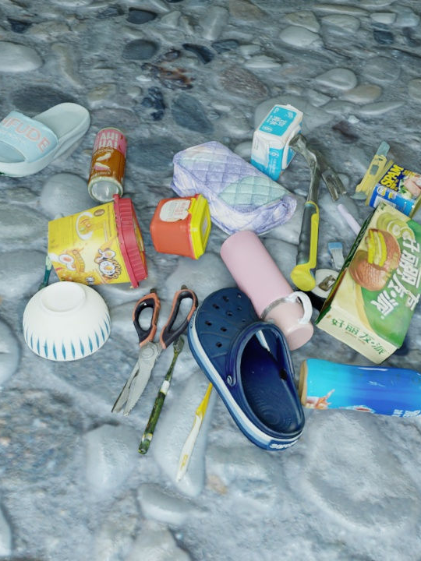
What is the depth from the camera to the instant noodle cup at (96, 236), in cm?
104.0
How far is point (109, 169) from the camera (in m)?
1.181
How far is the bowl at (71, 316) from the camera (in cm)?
96.7
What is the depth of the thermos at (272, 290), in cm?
103.5
